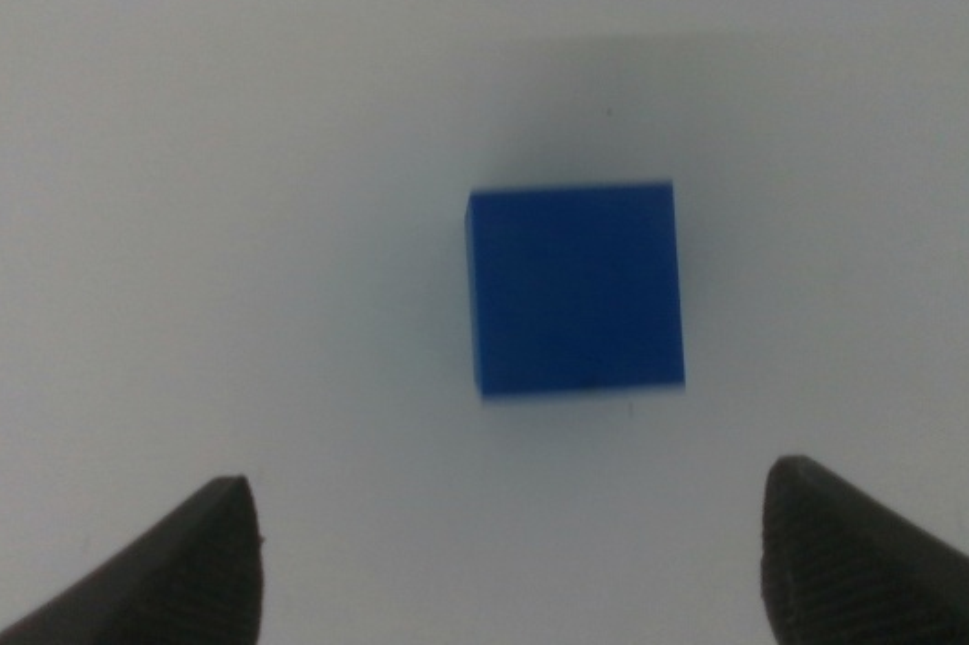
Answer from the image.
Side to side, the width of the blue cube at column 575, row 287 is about 5.2 cm.
